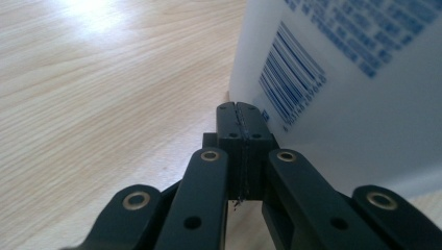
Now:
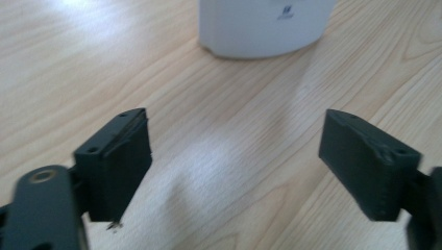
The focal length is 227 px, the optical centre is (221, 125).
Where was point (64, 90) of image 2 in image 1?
[94, 167]
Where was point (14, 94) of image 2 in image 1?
[23, 171]
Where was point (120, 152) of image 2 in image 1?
on the gripper
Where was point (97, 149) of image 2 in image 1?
on the gripper
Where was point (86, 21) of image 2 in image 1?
[118, 60]
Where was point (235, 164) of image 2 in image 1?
out of view
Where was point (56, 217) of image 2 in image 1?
on the gripper
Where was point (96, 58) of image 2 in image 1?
[136, 119]
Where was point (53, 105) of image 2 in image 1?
[81, 193]
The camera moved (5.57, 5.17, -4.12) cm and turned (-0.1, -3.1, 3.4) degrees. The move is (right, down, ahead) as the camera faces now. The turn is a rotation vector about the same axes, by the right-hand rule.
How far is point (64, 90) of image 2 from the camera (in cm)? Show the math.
Match in image 1: (94, 167)
Lens distortion: small
Corrected for the turn = (94, 167) rotated by (0.1, 3.1, -3.4) degrees = (112, 172)
Disparity in y = 172 - 90 = 82 px
Pixels from centre = 172 - 125 = 47 px
Depth = (focal length * move down - pixels from centre * move ahead) / disparity = (227 * 5.17 - 47 * (-4.12)) / 82 = (1173.59 - (-193.64)) / 82 = 1367.23 / 82 = 16.7 cm
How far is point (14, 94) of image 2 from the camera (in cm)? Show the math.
Match in image 1: (23, 171)
Lens distortion: small
Corrected for the turn = (23, 171) rotated by (0.1, 3.1, -3.4) degrees = (47, 179)
Disparity in y = 179 - 94 = 85 px
Pixels from centre = 179 - 125 = 54 px
Depth = (focal length * move down - pixels from centre * move ahead) / disparity = (227 * 5.17 - 54 * (-4.12)) / 85 = (1173.59 - (-222.48)) / 85 = 1396.07 / 85 = 16.4 cm
